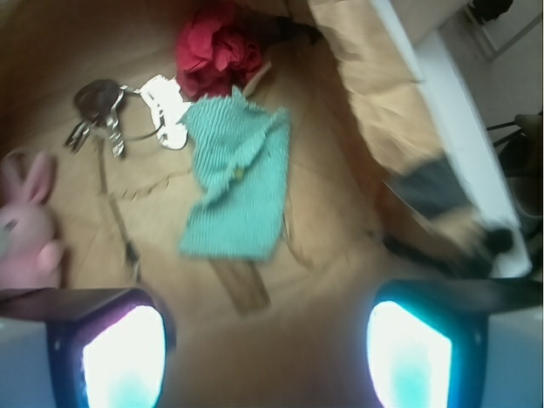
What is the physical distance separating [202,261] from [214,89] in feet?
0.35

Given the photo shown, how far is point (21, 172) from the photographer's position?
0.17 metres

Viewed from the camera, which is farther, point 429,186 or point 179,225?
point 179,225

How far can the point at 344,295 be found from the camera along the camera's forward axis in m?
0.19

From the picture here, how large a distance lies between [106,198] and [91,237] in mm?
27

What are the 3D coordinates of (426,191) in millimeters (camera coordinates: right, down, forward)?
(56, -6, 92)

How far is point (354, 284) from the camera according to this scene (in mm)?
190

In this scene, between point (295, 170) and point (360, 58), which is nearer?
point (360, 58)

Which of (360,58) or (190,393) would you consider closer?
(360,58)

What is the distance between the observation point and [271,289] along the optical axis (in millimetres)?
185

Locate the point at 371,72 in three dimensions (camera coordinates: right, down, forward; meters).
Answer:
(0.040, -0.048, 0.096)

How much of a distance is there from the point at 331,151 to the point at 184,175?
10.2 cm

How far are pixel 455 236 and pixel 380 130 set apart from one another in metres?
0.04

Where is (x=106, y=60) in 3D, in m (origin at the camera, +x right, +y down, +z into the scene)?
(-0.100, -0.097, 0.176)

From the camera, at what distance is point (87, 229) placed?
175 millimetres

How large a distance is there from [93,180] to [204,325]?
11.8 centimetres

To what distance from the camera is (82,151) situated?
0.583 ft

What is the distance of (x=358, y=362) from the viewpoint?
0.19 metres

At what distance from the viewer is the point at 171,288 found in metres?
0.18

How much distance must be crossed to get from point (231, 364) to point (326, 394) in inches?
2.72

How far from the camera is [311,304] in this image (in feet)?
0.61
